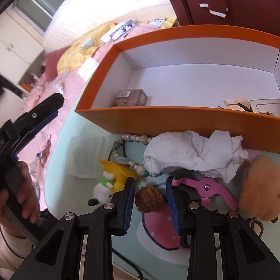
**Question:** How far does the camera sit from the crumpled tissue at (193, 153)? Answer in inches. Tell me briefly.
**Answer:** It's 3.5 inches away.

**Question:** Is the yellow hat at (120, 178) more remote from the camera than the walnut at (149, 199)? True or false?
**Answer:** True

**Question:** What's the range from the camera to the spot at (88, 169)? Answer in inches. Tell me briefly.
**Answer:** Somewhere near 7.4 inches.

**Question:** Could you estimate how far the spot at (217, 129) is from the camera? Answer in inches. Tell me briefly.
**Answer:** The camera is 3.5 inches from the spot at (217, 129).

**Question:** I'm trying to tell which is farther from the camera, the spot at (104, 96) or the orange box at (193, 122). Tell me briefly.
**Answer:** My answer is the spot at (104, 96).

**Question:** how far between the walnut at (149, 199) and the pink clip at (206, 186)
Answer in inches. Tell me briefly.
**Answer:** Close to 2.0 inches.

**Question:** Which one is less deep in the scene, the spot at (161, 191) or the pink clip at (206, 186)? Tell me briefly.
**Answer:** Should be the pink clip at (206, 186).

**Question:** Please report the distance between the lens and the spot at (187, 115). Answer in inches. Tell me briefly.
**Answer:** Looks like 3.3 inches.

